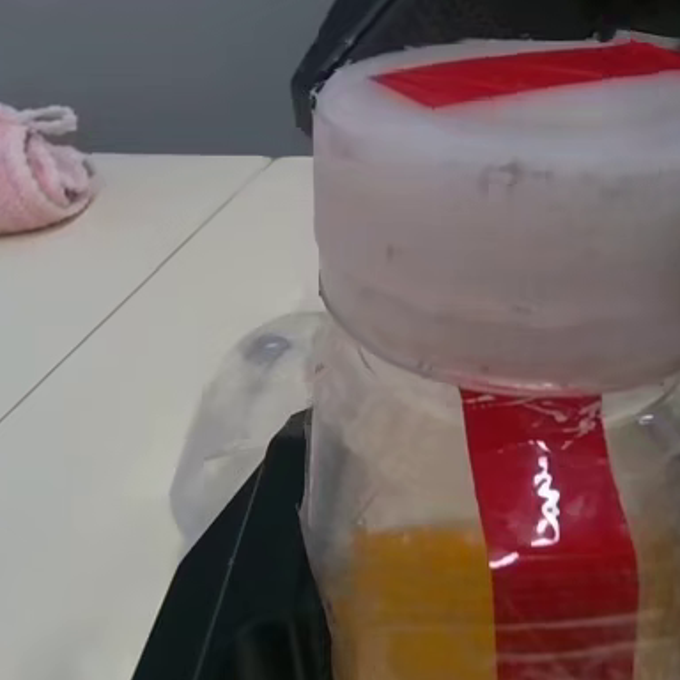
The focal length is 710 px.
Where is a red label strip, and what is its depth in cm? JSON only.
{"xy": [556, 645], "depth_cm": 5.9}
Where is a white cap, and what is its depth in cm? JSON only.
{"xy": [509, 238], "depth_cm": 5.3}
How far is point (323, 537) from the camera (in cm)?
6.3
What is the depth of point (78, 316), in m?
0.394
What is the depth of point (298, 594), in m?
0.060
